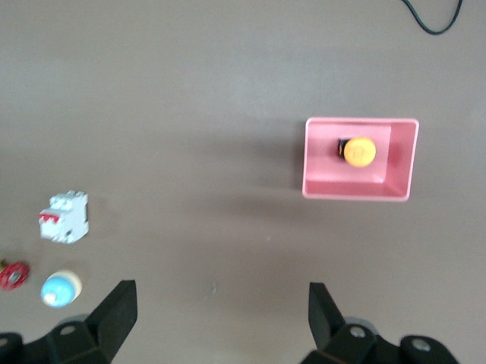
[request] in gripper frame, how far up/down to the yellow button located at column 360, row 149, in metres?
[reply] The gripper should go 0.077 metres up.
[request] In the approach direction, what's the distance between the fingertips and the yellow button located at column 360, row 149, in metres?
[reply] 0.222 metres more.
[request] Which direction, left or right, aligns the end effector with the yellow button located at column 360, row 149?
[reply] Right, I think.
